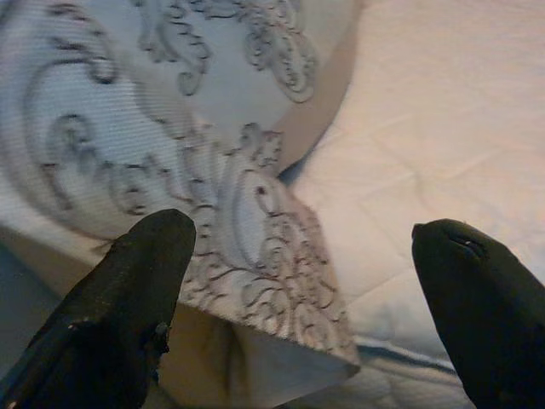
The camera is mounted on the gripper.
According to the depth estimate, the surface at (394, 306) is 29.6 cm from the camera.
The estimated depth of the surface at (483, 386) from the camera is 7.0 cm.
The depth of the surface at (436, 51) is 61.9 cm.
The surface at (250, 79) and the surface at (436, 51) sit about 47.8 cm from each other.
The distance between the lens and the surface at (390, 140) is 44.1 cm.
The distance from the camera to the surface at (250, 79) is 29.4 cm.
